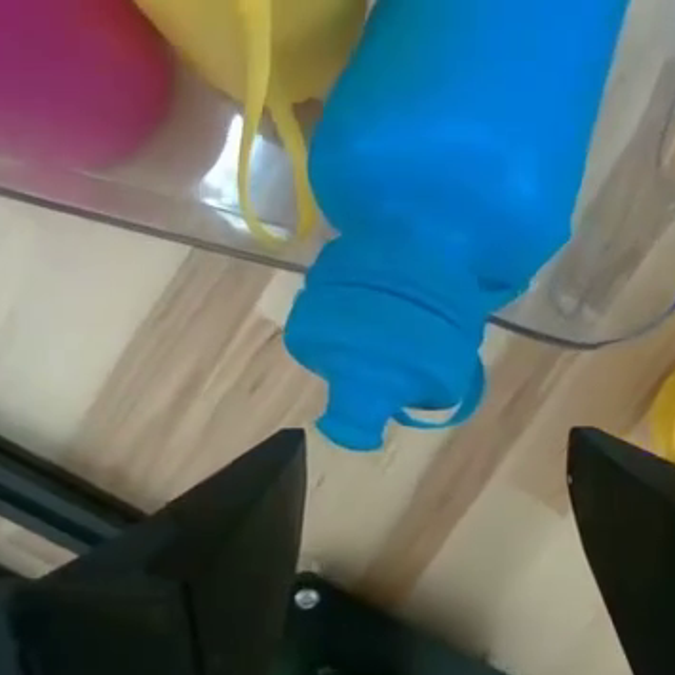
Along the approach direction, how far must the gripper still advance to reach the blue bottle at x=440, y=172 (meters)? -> 0.049 m.
